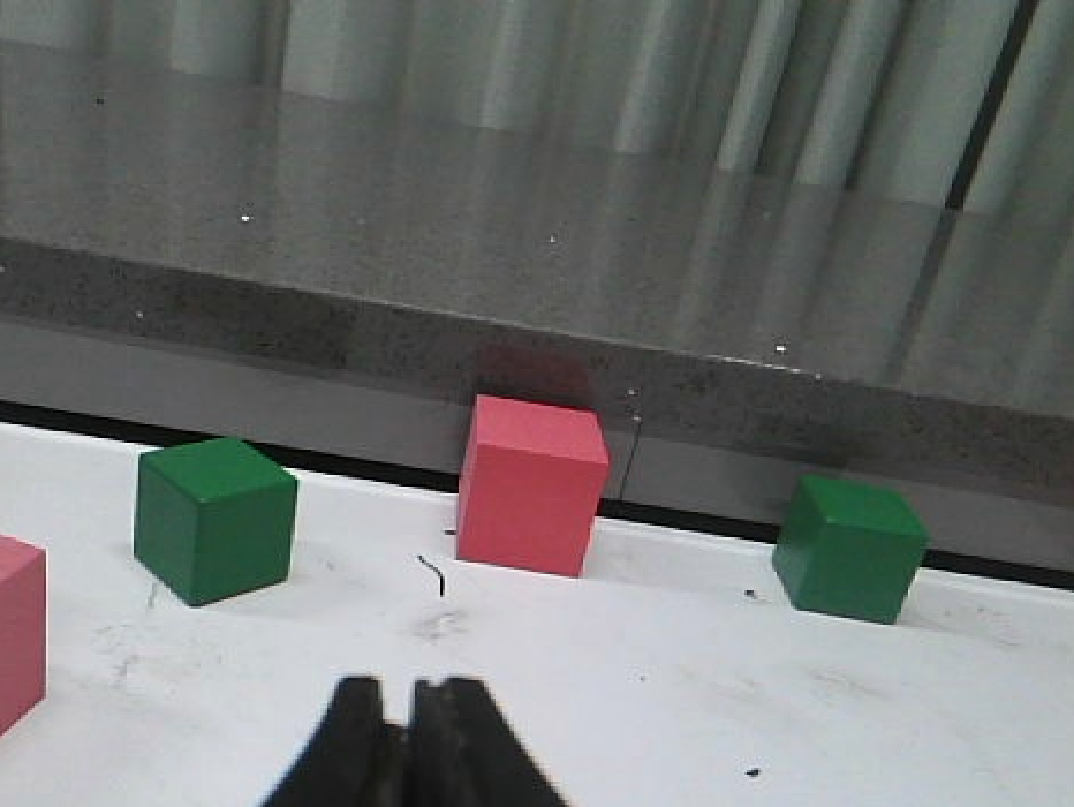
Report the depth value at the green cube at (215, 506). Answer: 43.7 cm
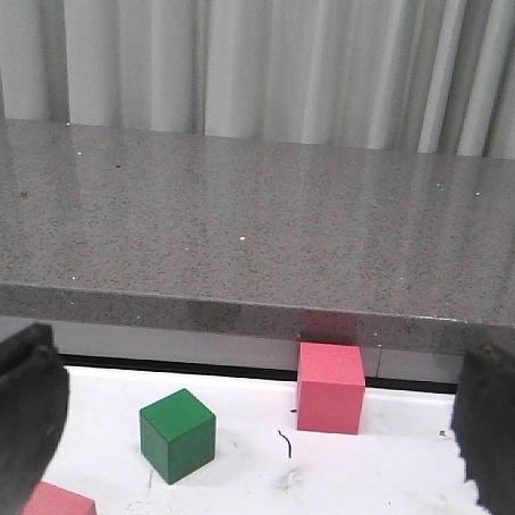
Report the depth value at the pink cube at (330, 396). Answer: 51.4 cm
